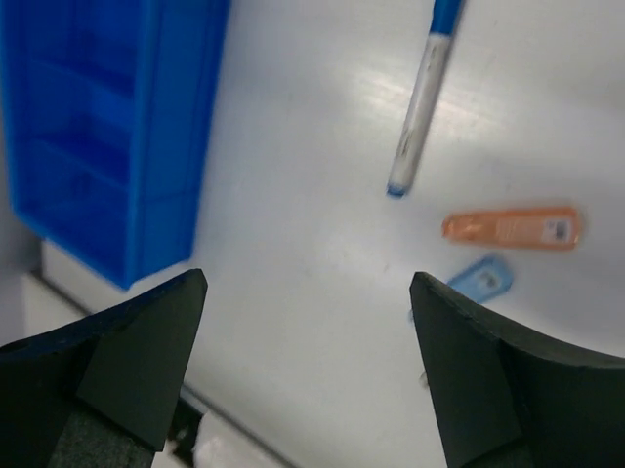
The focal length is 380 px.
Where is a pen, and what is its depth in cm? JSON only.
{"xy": [445, 15], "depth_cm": 24.2}
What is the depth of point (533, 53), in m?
0.23
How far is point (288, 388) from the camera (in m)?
0.41
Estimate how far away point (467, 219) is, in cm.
27.1
